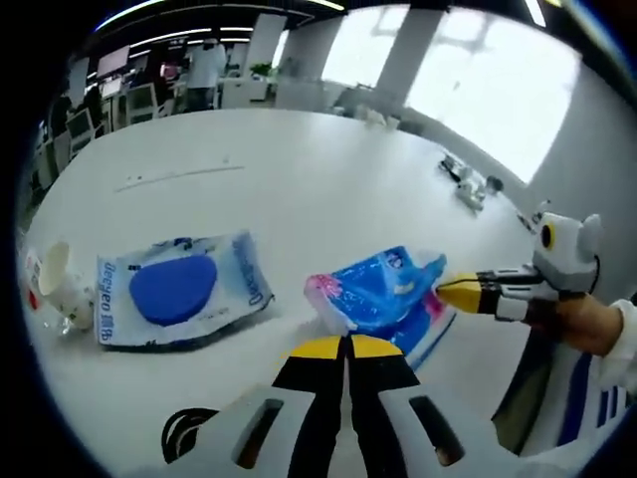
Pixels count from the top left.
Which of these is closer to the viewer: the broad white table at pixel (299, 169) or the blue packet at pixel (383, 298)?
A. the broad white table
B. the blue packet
B
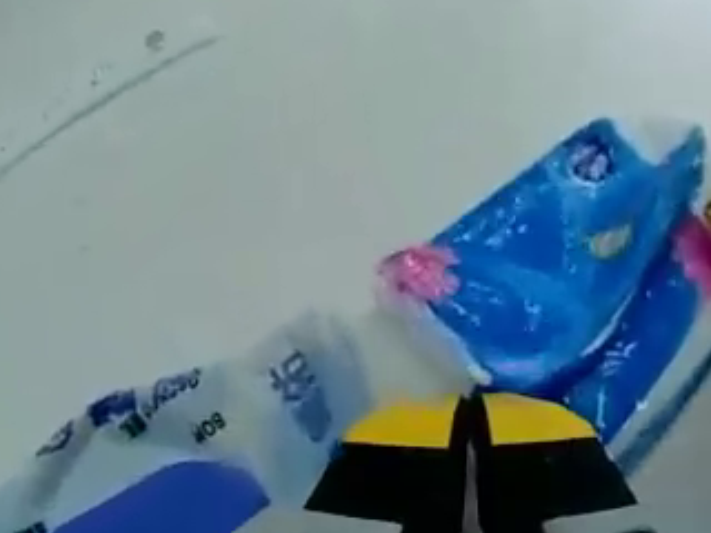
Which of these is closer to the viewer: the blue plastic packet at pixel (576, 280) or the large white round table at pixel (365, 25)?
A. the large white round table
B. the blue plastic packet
B
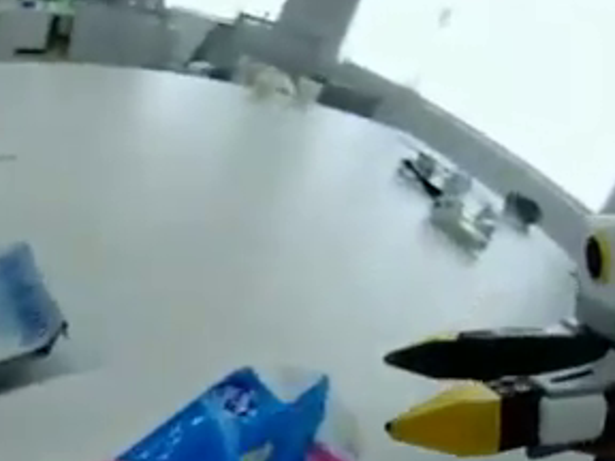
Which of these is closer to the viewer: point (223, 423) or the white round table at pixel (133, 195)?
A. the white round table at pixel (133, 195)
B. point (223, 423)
B
